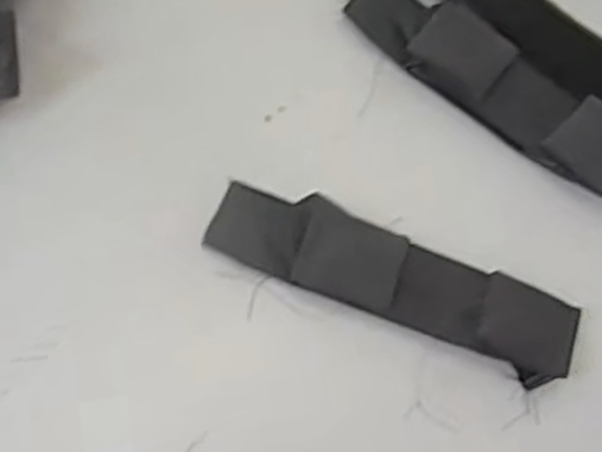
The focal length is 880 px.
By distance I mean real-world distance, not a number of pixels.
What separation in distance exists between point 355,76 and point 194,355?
0.194 metres

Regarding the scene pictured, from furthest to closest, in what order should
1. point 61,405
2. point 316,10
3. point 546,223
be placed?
point 316,10 > point 546,223 > point 61,405

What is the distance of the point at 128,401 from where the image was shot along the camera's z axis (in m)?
0.425

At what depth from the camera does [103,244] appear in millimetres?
458

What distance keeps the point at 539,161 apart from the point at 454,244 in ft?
0.242

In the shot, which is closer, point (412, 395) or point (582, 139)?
point (412, 395)

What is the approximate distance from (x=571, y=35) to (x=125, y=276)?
31.5cm

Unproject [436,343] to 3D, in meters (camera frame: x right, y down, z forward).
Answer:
(0.070, 0.060, 0.452)

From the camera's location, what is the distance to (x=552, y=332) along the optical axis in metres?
0.453

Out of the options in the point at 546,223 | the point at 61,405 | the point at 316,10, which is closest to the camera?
the point at 61,405

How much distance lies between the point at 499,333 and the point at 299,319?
0.333 feet

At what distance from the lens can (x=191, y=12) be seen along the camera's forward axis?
0.533 m

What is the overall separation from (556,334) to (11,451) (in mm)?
277

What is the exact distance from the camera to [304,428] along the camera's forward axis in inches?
17.18

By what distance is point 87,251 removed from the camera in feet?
1.492

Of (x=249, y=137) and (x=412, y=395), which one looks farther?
(x=249, y=137)

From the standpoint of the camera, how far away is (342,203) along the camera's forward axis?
0.489 metres

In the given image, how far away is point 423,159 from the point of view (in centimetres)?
50.2

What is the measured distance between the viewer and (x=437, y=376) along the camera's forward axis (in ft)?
1.467

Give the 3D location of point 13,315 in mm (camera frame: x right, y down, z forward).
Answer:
(-144, 45, 438)

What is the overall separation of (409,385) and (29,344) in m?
0.191

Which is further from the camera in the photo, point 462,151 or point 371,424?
point 462,151

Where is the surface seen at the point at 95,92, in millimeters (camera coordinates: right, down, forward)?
(-117, -76, 499)
